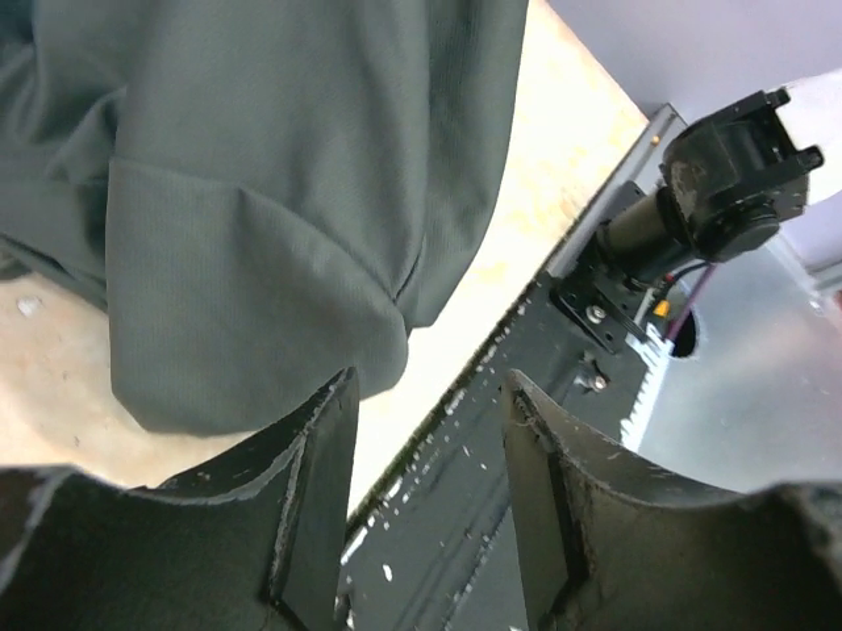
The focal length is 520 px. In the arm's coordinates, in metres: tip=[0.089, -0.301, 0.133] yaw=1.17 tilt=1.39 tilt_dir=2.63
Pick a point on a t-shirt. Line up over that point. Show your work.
T-shirt: at (263, 197)
Where the gripper would land: (301, 462)
Error right in the image ≈ -0.053 m
Error up in the image ≈ 0.057 m
Image right, in the arm's axes = (cos(yaw), sin(yaw)) = (cos(1.17), sin(1.17)) = (0.390, 0.921)
Image up, in the arm's axes = (-sin(yaw), cos(yaw)) = (-0.921, 0.390)
Move = error right * image right + error up * image up = -0.053 * (0.390, 0.921) + 0.057 * (-0.921, 0.390) = (-0.073, -0.027) m
Target = tip + move = (0.089, -0.301) + (-0.073, -0.027) = (0.016, -0.328) m
Distance to move = sqrt((-0.073)^2 + (-0.027)^2) = 0.078 m
Lined up before the move (within 0.02 m)? 0.078 >= 0.02, so no
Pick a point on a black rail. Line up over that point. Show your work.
Black rail: at (454, 493)
Where the gripper would land: (301, 462)
Error right in the image ≈ 0.086 m
Error up in the image ≈ -0.007 m
Image right, in the arm's axes = (cos(yaw), sin(yaw)) = (cos(1.17), sin(1.17)) = (0.390, 0.921)
Image up, in the arm's axes = (-sin(yaw), cos(yaw)) = (-0.921, 0.390)
Move = error right * image right + error up * image up = 0.086 * (0.390, 0.921) + (-0.007) * (-0.921, 0.390) = (0.040, 0.076) m
Target = tip + move = (0.089, -0.301) + (0.040, 0.076) = (0.129, -0.225) m
Distance to move = sqrt(0.040^2 + 0.076^2) = 0.086 m
Lined up before the move (within 0.02 m)? 0.086 >= 0.02, so no
